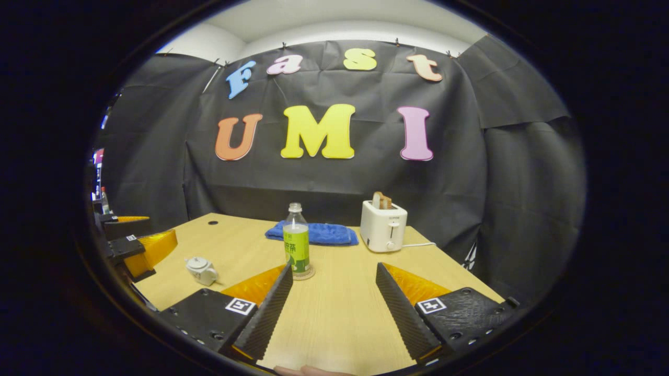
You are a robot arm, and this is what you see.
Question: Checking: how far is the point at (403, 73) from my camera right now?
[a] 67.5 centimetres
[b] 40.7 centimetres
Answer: a

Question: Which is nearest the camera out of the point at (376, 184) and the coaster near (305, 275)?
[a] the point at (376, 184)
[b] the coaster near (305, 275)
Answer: b

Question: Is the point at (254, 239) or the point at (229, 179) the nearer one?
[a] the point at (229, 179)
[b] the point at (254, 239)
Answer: b

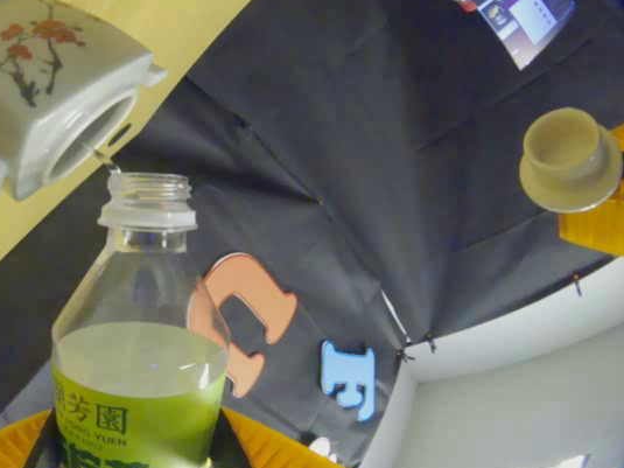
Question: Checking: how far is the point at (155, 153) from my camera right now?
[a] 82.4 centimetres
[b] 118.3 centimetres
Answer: a

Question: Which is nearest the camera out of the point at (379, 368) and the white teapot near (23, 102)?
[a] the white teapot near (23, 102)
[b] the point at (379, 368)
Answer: a

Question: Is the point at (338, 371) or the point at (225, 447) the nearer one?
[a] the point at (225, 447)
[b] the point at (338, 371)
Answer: a

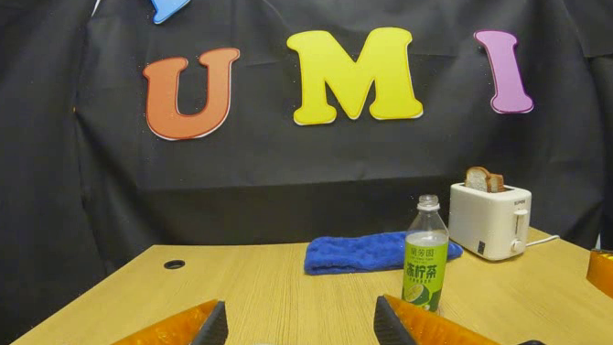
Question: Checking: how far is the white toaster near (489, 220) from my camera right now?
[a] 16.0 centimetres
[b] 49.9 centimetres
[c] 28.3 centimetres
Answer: b

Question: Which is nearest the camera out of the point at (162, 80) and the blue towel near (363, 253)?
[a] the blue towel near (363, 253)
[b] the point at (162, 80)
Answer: a

